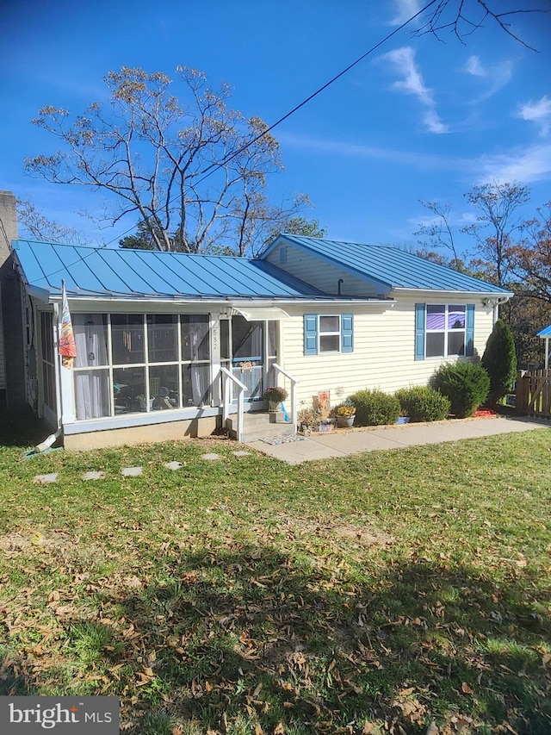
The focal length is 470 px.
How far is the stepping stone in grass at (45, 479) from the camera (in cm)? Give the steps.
Opposite edges: (33, 481), (57, 477)
Physical size ≈ 35.8 cm
Size in pixels = √((57 − 33)² + (481 − 477)²) = 24 px
Depth = focal length × physical size ÷ size in pixels = 470 × 35.8 ÷ 24 = 701.1 cm
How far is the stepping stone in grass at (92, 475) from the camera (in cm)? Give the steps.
Opposite edges: (82, 476), (105, 475)
Physical size ≈ 33.3 cm
Size in pixels = √((105 − 82)² + (476 − 475)²) = 23 px
Depth = focal length × physical size ÷ size in pixels = 470 × 33.3 ÷ 23 = 680.5 cm
